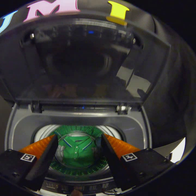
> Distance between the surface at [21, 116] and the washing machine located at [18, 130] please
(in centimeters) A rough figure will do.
5
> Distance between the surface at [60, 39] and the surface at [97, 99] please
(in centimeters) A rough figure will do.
17
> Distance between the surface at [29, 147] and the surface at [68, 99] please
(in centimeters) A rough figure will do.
15
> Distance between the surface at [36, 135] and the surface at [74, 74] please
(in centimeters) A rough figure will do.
23
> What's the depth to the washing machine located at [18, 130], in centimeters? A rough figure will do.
14
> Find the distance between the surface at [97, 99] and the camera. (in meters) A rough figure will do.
0.22
